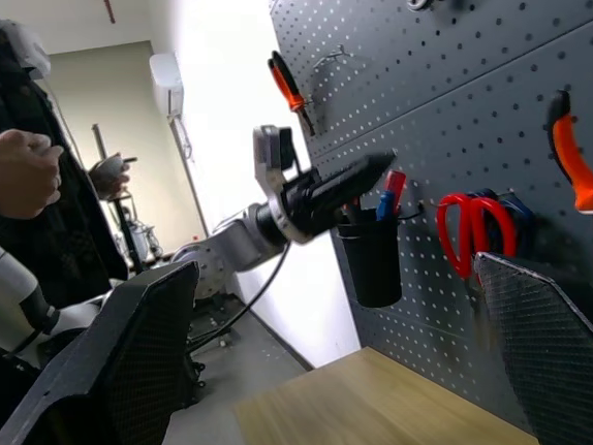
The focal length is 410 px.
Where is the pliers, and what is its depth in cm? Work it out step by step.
Pixel: (284, 80)
Opposite edges: (272, 54), (312, 135)
Size in pixels = √((312 − 272)² + (135 − 54)²) = 90 px
Physical size ≈ 15.2 cm
Depth = focal length × physical size ÷ size in pixels = 410 × 15.2 ÷ 90 = 69.2 cm
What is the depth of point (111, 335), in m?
0.07
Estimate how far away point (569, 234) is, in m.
0.32
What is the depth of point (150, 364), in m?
0.07
